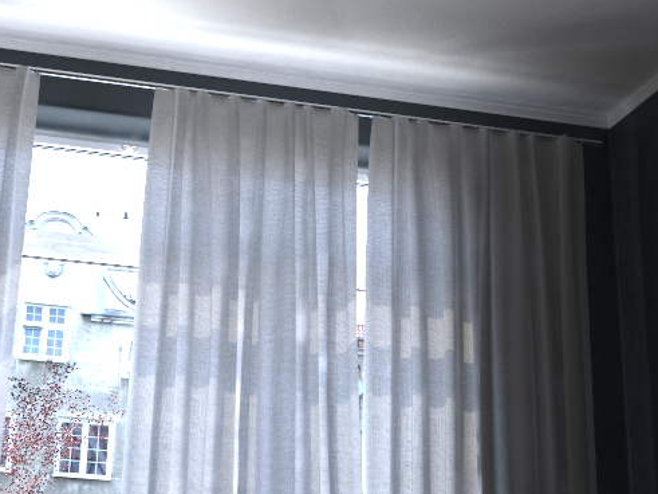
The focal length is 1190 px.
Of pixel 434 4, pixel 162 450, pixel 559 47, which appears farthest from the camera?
pixel 559 47

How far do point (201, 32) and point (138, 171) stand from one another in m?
0.65

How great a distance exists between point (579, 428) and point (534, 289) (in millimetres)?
576

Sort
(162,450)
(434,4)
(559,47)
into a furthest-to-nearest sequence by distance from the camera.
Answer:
(559,47) > (434,4) > (162,450)

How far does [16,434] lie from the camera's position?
14.4ft

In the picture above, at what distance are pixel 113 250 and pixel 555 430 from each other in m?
1.88

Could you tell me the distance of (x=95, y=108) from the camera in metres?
4.74

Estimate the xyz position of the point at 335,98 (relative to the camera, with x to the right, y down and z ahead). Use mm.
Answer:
(26, -627, 5059)

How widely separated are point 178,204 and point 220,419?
828 millimetres

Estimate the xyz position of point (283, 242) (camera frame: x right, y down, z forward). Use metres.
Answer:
(-0.18, -0.02, 4.57)

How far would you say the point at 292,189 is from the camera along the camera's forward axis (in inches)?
182

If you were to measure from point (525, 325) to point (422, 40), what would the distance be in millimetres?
1191

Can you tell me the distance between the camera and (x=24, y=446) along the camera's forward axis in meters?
4.47

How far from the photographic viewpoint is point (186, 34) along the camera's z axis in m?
4.70

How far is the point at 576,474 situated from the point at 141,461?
5.47 ft

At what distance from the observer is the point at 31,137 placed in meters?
4.45

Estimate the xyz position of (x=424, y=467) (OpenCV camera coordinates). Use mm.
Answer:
(353, 825, 4473)

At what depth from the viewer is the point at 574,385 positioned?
471cm

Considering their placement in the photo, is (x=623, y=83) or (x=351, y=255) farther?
(x=623, y=83)

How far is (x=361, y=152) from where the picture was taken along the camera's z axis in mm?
5095

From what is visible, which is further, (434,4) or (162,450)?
(434,4)

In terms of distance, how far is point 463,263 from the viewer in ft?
15.6

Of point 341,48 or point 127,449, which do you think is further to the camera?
point 341,48
